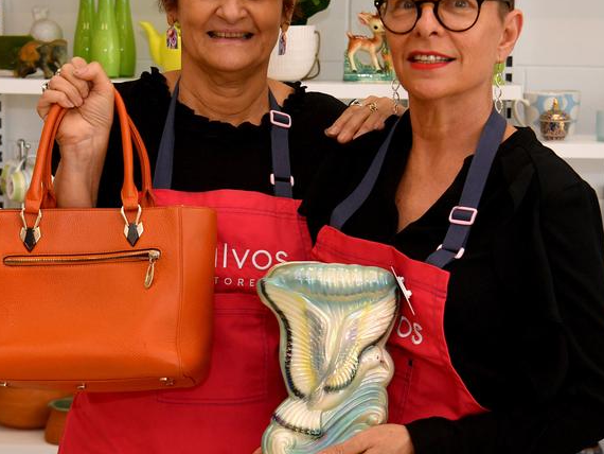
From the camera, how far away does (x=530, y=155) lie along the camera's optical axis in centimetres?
129

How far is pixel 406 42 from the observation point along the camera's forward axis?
128 centimetres

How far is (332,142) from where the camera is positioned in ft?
5.10

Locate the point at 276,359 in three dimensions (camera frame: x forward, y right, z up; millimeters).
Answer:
(1530, -38, -188)

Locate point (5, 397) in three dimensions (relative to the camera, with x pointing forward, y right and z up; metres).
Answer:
(2.50, -0.70, -0.40)

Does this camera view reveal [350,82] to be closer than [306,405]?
No

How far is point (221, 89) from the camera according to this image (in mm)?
1547

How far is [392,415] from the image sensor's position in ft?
4.53

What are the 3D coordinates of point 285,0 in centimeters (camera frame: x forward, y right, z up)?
(156, -2, 34)

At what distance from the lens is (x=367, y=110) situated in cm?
153

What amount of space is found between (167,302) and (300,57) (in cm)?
108

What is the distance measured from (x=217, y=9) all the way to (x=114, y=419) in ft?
1.99

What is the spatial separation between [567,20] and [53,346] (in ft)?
5.73

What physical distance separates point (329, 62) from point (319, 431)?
146 centimetres

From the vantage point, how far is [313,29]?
237cm

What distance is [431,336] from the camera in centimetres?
131

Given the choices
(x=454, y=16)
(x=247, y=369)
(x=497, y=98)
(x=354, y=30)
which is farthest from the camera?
(x=354, y=30)

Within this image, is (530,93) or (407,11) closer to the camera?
(407,11)

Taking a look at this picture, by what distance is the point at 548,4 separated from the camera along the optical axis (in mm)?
2646

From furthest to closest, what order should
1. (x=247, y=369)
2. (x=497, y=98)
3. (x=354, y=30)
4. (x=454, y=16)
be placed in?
1. (x=354, y=30)
2. (x=497, y=98)
3. (x=247, y=369)
4. (x=454, y=16)

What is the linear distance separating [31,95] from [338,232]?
4.66 ft

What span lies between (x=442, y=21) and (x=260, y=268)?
465 millimetres

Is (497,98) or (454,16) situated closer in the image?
(454,16)
